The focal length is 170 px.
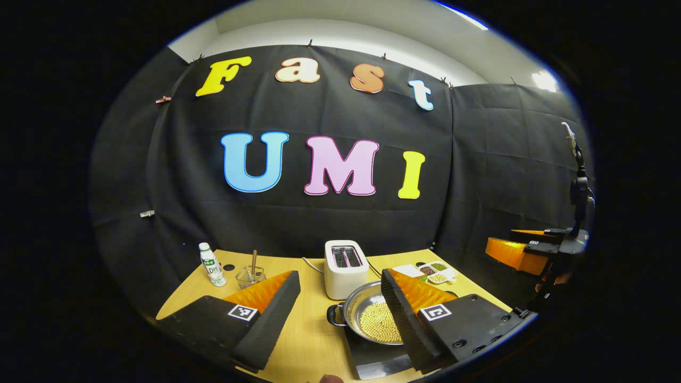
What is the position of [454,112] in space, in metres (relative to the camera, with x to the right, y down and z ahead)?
(0.783, -0.667, 0.896)

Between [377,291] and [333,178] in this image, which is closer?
[377,291]

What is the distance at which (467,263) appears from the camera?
808mm

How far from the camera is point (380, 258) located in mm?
746

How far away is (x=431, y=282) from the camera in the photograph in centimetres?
51.4

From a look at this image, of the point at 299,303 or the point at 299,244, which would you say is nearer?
the point at 299,303

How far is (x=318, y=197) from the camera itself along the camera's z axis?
0.808 meters

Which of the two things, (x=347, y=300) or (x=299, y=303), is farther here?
(x=299, y=303)

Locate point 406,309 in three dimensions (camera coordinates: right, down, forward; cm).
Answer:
(3.6, 7.5, 7.3)

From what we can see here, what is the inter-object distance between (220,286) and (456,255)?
4.226 ft

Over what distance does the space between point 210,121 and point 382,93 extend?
92.9 centimetres

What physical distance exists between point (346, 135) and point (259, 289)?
79.6 cm

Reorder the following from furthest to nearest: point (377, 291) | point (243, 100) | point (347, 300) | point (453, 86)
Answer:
point (453, 86) → point (243, 100) → point (377, 291) → point (347, 300)

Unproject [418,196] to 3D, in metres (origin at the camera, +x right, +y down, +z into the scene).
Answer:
(0.431, 0.006, 0.933)

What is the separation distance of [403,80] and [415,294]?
1154mm

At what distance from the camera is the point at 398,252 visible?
0.987m

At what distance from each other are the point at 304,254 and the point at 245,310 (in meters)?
0.854

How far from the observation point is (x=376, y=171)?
84.6 centimetres

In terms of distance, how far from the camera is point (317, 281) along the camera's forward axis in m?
0.572

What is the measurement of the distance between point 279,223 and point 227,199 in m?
0.299

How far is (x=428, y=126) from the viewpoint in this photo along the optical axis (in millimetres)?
867

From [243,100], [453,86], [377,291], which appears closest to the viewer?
[377,291]

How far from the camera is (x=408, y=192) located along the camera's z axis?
91.2 cm
